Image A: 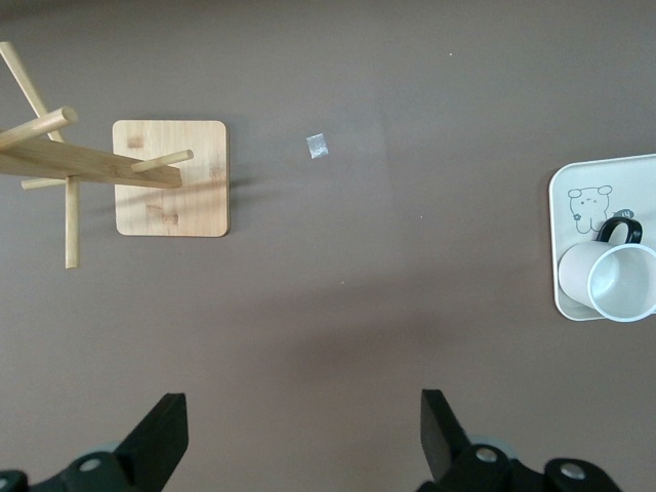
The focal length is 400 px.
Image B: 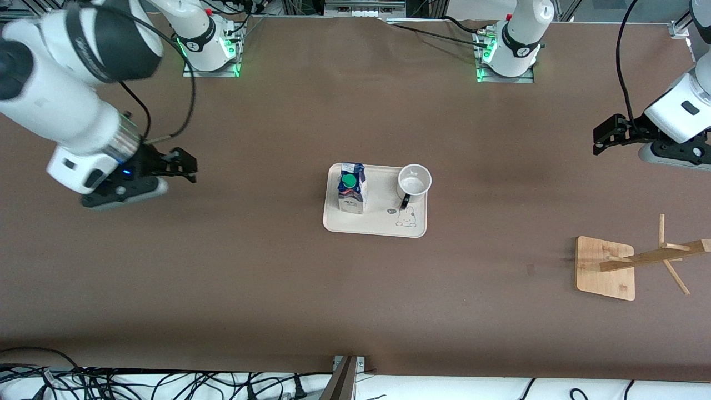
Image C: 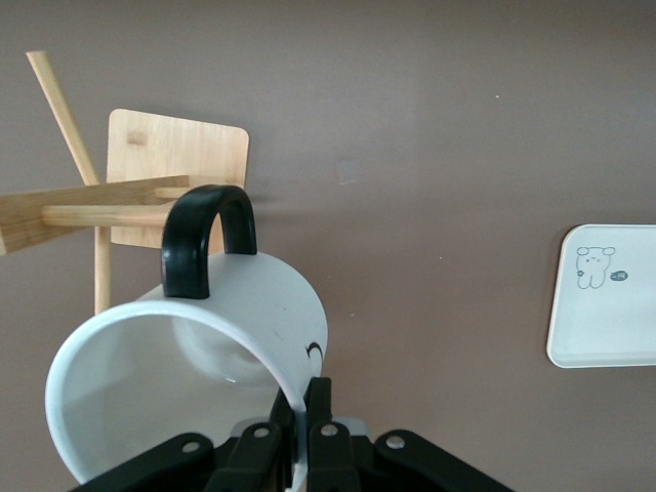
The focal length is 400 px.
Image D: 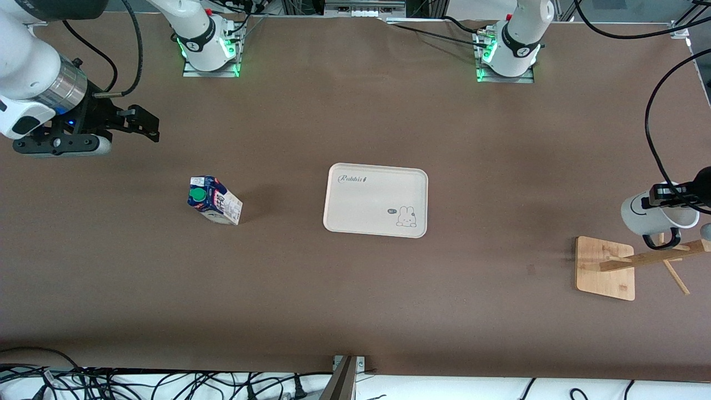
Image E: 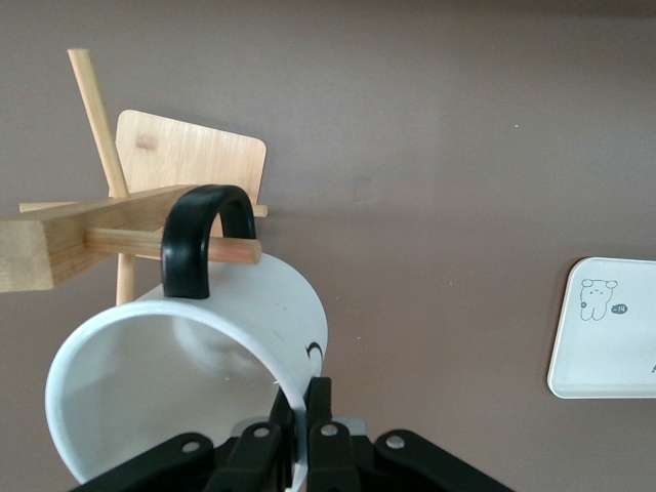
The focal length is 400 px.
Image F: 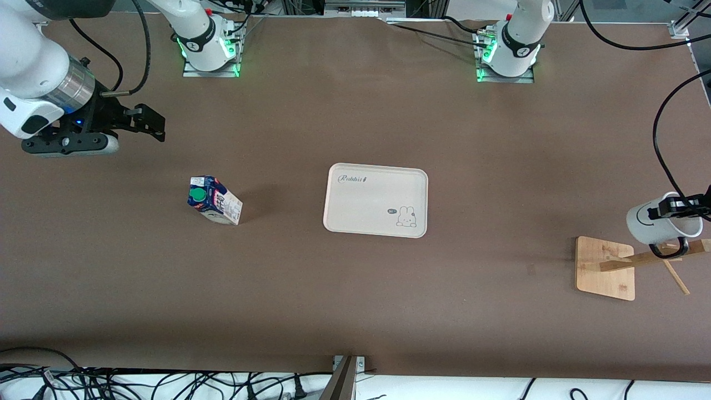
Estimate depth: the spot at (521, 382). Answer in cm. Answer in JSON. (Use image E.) {"value_cm": 58.6}
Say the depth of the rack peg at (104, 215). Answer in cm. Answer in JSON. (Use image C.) {"value_cm": 18.3}
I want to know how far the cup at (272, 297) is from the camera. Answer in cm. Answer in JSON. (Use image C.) {"value_cm": 15.3}
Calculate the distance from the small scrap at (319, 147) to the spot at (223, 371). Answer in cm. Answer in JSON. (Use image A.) {"value_cm": 35.6}
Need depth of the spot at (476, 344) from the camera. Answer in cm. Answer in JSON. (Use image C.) {"value_cm": 57.9}
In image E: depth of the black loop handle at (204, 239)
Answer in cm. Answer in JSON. {"value_cm": 13.0}
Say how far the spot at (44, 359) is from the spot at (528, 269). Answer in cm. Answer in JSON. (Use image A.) {"value_cm": 72.9}
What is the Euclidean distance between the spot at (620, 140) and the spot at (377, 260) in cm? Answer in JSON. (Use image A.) {"value_cm": 36.6}
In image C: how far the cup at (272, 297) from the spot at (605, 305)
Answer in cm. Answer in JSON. {"value_cm": 61.5}
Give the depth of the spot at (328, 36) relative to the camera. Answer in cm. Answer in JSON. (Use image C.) {"value_cm": 47.1}
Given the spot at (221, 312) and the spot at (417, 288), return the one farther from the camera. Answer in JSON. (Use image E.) {"value": "spot at (417, 288)"}
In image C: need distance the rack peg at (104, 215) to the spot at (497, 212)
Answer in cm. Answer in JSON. {"value_cm": 48.9}
